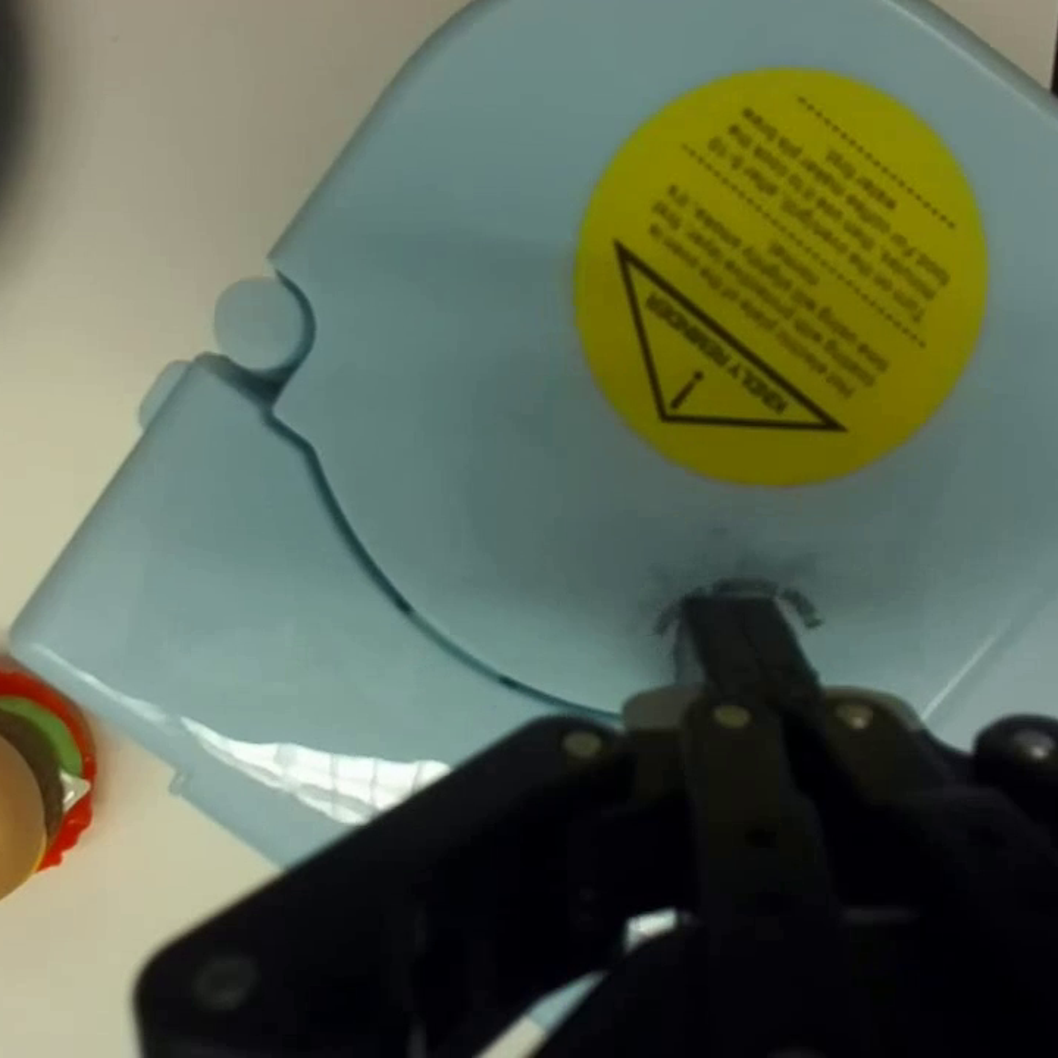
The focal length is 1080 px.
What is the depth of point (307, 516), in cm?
18.1
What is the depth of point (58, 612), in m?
0.185
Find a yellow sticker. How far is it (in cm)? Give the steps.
Position in the image: (778, 284)
Opposite edges: (780, 69), (780, 485)
Apparent size = 485 - 69 = 416 px
True size ~ 6.6 cm
Distance from the camera = focal length * true size / apparent size = 1080 * 6.6 / 416 = 17.1 cm
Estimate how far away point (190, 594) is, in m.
0.184
